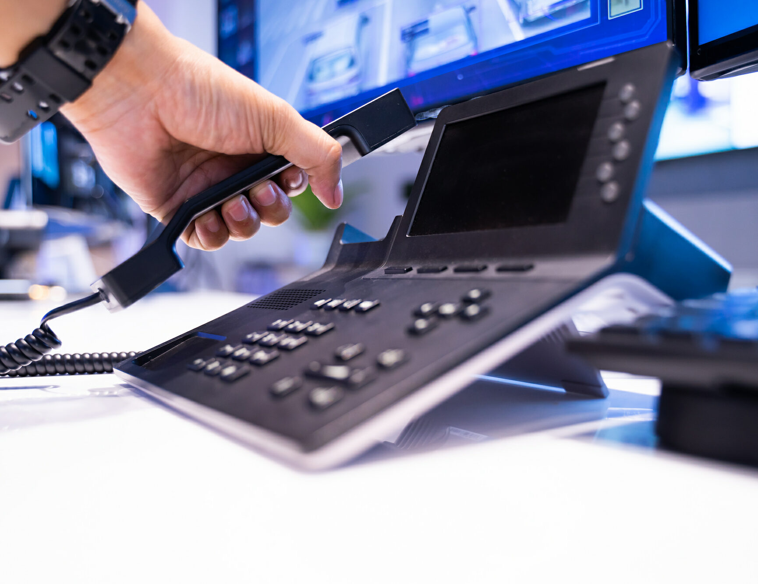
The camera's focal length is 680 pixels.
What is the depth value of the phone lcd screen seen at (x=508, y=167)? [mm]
364

